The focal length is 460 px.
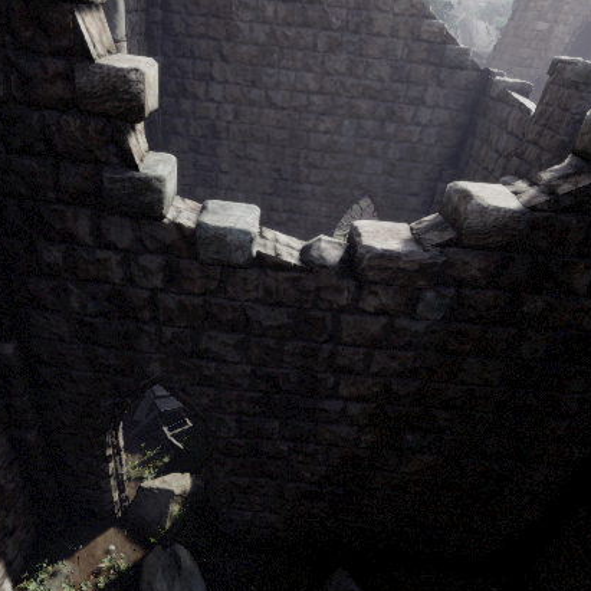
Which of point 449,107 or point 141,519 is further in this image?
point 449,107

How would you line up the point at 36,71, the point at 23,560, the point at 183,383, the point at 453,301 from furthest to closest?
1. the point at 23,560
2. the point at 183,383
3. the point at 453,301
4. the point at 36,71

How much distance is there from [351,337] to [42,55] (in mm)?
4454

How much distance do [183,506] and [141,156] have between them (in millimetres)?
6408

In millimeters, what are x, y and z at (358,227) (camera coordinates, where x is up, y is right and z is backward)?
(771, 721, -5771)

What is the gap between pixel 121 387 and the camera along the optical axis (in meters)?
6.21

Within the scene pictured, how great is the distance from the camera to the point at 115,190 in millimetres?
4845

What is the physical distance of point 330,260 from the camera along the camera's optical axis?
5414 mm

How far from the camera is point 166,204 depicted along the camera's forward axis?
16.4ft

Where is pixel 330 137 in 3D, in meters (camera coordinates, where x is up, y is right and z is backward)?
(4.37, 0.88, -13.78)

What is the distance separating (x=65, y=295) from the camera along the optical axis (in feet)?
18.0

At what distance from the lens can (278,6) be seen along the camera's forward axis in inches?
483

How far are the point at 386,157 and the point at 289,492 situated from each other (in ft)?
33.3

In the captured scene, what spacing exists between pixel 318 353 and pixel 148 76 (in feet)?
12.0

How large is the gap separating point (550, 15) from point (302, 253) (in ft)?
95.9

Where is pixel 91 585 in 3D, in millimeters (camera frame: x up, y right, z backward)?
(-4940, -3454, -6966)

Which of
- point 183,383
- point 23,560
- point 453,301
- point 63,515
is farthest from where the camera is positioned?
point 63,515

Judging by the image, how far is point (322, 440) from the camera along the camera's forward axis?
22.5ft

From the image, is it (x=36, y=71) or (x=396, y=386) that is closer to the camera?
(x=36, y=71)

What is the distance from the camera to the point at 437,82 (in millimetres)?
13354

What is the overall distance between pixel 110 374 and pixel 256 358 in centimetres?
209

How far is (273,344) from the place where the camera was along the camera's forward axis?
592cm

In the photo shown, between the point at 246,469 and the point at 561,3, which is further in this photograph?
the point at 561,3
